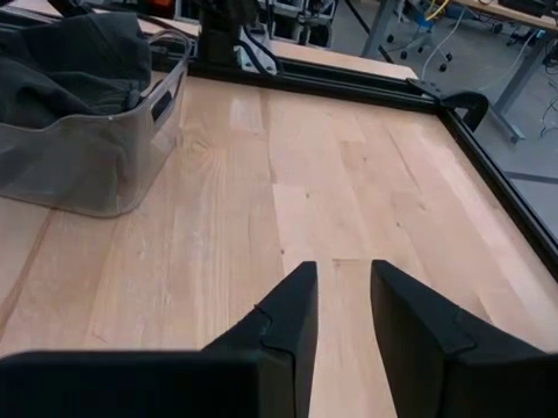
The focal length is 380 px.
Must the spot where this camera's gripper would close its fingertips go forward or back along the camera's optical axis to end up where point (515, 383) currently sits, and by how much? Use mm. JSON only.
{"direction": "back", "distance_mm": 67}

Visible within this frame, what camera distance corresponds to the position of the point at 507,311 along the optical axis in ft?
1.103

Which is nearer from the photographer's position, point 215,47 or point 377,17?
point 215,47

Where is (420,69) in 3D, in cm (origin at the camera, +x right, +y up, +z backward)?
(117.2, 116.0, -303.5)

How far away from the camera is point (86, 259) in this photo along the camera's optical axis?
0.295 meters

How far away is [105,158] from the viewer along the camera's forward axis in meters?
0.284

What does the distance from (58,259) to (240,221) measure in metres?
0.145

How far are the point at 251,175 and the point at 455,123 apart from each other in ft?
1.194

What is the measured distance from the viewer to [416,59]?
124.20 inches

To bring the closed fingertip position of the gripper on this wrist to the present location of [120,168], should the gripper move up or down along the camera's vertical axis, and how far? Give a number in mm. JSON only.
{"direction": "up", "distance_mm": 50}

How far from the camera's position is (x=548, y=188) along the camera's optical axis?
217.6cm

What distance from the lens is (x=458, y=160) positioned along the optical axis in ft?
1.692

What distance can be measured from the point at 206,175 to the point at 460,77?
337.4 cm

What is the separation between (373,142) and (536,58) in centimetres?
278.7

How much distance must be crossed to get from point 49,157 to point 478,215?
43.5cm

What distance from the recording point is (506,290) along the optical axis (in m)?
0.355

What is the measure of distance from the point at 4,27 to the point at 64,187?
0.311 metres

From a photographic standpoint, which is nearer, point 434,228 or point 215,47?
point 434,228

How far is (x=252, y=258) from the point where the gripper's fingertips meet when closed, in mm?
223

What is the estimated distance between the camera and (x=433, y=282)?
34.5 centimetres

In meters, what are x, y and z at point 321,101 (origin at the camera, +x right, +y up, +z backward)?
(0.064, 0.160, -0.558)

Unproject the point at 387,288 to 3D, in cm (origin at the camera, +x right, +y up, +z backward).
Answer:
(2.5, -1.8, -8.4)

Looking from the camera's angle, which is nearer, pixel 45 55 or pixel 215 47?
pixel 45 55

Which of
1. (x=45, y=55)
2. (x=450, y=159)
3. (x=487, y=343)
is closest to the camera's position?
(x=487, y=343)

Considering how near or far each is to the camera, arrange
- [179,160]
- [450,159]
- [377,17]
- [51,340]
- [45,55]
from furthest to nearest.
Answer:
1. [377,17]
2. [450,159]
3. [179,160]
4. [45,55]
5. [51,340]

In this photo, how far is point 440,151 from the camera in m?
0.524

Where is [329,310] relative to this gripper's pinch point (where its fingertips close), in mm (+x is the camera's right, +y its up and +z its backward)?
(23, -63, -194)
